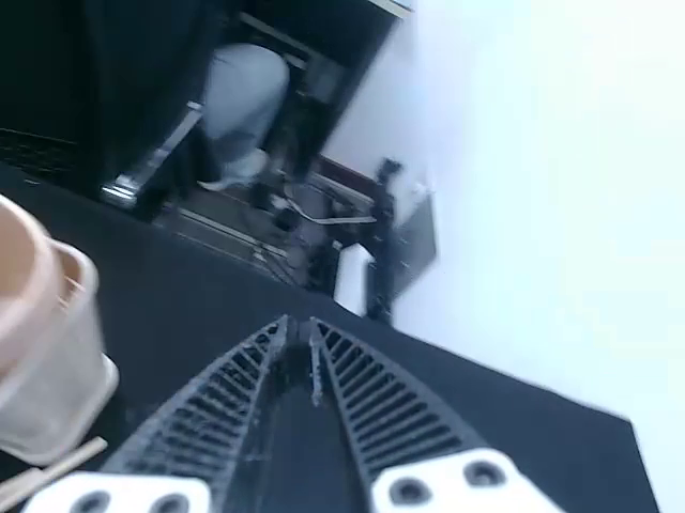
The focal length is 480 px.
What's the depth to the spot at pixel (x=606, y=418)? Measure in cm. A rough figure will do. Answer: 56 centimetres
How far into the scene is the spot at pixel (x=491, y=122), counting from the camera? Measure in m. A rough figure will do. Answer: 1.23 metres
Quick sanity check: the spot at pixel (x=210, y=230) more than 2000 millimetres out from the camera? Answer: no
